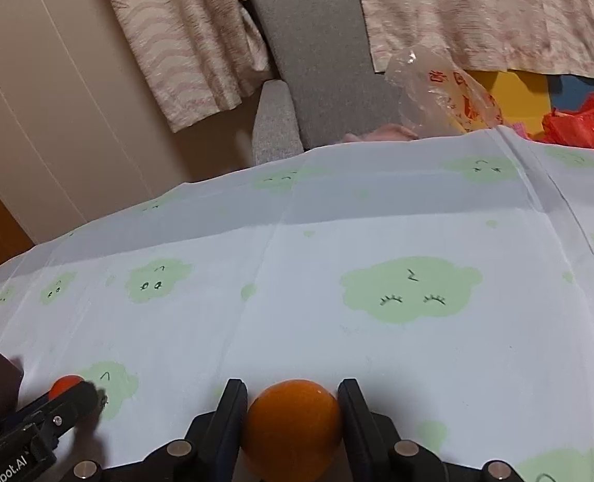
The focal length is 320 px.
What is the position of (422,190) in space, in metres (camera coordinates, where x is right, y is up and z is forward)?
(0.087, 0.038, 0.210)

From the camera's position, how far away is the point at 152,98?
3.228 ft

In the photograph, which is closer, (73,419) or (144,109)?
(73,419)

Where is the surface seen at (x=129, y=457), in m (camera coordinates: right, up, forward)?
(-0.086, -0.105, 0.116)

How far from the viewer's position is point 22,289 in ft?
1.080

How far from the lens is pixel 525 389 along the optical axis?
9.5cm

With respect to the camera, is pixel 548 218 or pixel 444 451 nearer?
pixel 444 451

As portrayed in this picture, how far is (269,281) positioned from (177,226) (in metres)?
0.136

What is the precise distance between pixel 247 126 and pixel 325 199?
961mm

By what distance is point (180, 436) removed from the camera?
122mm

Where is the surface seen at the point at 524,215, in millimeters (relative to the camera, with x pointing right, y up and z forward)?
(144, 24, 167)

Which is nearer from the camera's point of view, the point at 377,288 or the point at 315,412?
the point at 315,412

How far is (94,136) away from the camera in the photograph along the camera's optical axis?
1.036 m

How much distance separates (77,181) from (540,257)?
59.46 inches

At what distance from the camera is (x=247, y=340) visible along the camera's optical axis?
0.157 meters

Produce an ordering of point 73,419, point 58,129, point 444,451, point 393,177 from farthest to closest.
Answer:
1. point 58,129
2. point 393,177
3. point 73,419
4. point 444,451

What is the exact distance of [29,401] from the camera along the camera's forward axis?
0.163 m

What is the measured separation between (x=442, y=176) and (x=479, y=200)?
0.121 feet

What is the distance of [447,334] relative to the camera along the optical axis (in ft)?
0.417

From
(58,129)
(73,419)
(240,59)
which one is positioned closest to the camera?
(73,419)

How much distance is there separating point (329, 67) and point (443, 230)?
0.685 meters

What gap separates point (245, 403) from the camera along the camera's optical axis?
10.5 centimetres

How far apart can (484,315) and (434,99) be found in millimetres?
377
